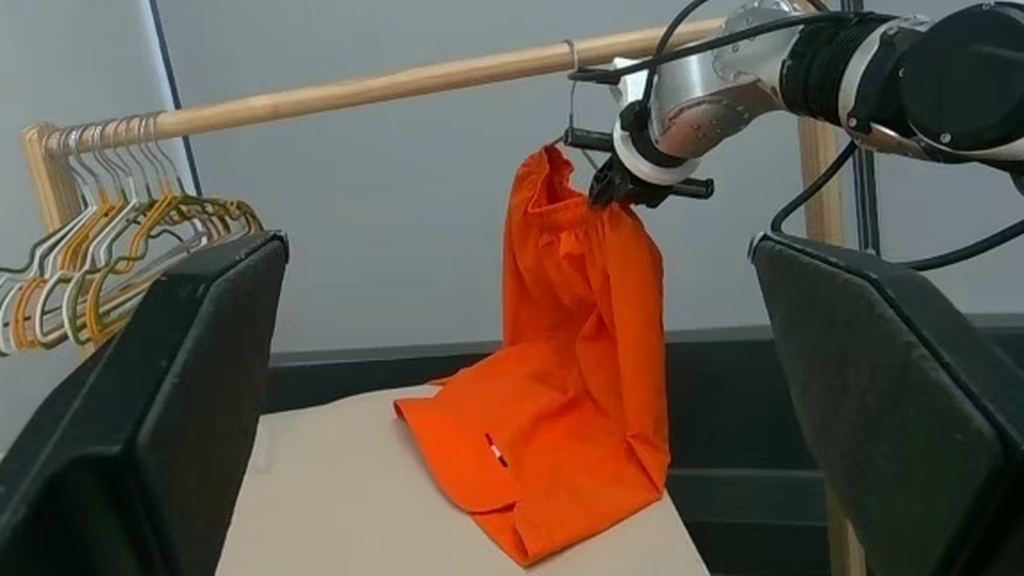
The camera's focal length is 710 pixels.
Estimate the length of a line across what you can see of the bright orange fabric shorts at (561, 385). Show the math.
Real size: about 24.8 cm
Opposite edges: (485, 533), (644, 227)
Apparent size = sqrt((644 - 485)^2 + (533 - 227)^2) = 345 px
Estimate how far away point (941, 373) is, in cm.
6.6
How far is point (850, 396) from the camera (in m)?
0.081
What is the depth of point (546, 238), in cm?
61.9
